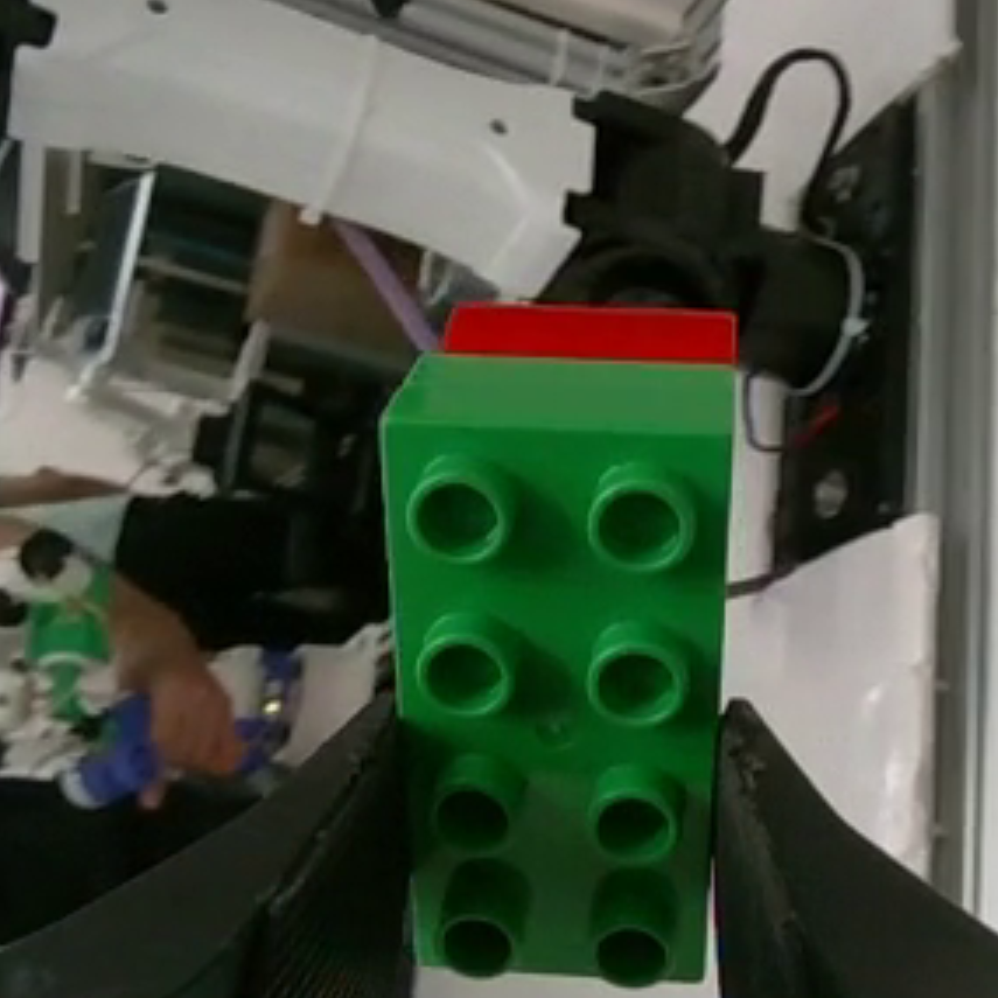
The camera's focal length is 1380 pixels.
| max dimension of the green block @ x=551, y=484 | 63 millimetres |
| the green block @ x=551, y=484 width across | 30 millimetres |
